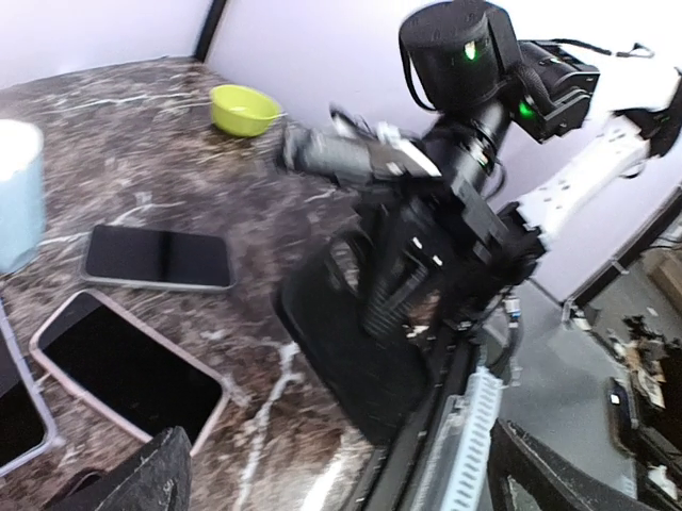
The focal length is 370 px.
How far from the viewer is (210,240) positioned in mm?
364

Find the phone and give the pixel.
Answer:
(129, 367)

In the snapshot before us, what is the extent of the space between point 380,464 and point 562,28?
27.23 inches

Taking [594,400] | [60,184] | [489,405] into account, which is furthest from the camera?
[594,400]

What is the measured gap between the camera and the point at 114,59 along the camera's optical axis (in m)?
0.574

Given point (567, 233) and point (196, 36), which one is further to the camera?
point (196, 36)

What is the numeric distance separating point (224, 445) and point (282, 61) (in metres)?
0.737

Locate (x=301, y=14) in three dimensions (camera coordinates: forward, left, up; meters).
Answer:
(0.647, 0.065, 0.507)

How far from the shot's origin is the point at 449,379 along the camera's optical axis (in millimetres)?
385

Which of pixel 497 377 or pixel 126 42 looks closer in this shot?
pixel 497 377

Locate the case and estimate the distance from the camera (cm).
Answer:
(341,352), 22.0 cm

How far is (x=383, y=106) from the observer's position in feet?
2.184

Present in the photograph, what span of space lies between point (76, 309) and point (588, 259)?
0.798 meters

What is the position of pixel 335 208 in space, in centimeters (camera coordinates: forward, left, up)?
(52.0, -0.4, 7.0)

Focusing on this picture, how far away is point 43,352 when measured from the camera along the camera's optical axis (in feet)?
0.667

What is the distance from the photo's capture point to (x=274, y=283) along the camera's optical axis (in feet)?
1.223

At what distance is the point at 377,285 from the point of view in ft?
0.724

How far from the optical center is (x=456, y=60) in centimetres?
18.8

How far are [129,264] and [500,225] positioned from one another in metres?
0.302
